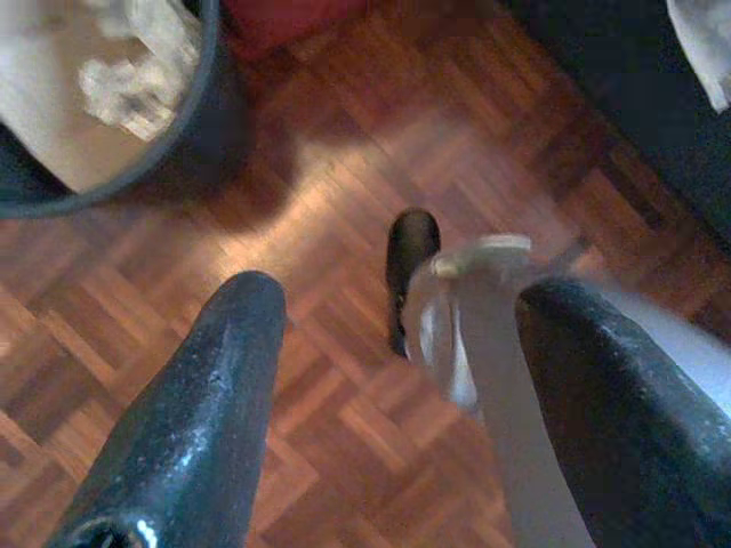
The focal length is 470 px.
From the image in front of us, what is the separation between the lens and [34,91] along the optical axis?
0.435 m

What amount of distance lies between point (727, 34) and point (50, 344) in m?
0.866

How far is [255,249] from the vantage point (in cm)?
64.1

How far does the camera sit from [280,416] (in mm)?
661

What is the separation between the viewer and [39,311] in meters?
0.655

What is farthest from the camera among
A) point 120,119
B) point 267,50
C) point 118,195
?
point 267,50

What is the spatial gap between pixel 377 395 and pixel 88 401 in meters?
0.416

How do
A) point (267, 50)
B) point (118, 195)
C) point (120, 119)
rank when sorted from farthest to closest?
point (267, 50) > point (120, 119) > point (118, 195)

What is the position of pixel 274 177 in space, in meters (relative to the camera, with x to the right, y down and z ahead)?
(-0.126, -0.133, 0.634)

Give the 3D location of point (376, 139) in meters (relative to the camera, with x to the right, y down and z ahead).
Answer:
(0.013, -0.183, 0.630)

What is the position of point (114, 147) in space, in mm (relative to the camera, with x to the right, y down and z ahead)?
(-259, -130, 473)

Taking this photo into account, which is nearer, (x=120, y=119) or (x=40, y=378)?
(x=120, y=119)

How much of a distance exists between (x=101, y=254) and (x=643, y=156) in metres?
0.775

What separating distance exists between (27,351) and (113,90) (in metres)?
0.420

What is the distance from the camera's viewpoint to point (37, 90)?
0.435 metres

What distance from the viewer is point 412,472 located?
0.661 m

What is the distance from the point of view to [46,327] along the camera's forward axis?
0.657 m

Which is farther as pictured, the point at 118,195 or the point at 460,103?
the point at 460,103

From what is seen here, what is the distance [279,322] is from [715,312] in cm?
75.5

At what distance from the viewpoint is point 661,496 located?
2.31 inches

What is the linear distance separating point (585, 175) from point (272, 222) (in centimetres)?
43.7

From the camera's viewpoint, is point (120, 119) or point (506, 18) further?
point (506, 18)

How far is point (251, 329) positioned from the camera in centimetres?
7.7
